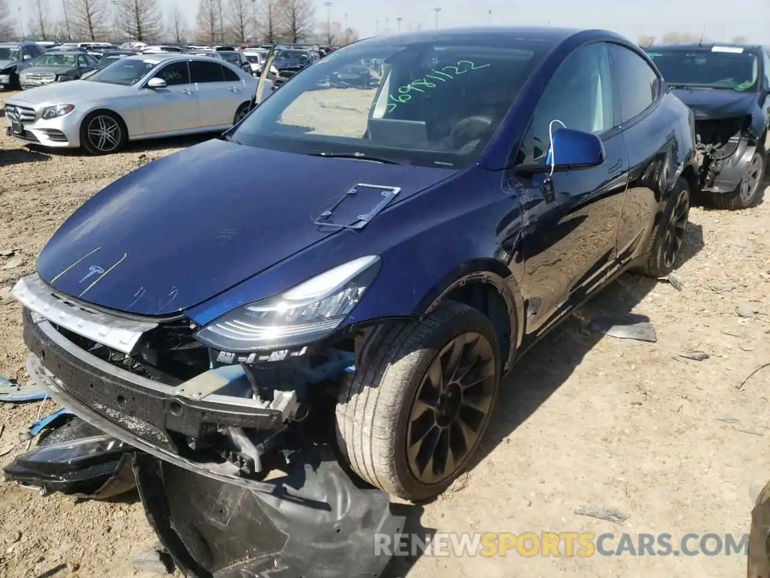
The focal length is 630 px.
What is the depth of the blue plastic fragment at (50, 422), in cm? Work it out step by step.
Edge pixels: (28, 432), (68, 411)
Physical span ~ 19.9 cm
Apparent span = sqrt((68 - 28)**2 + (432 - 411)**2) = 45 px
Distance = focal length * physical span / apparent span = 630 * 19.9 / 45 = 278.6 cm
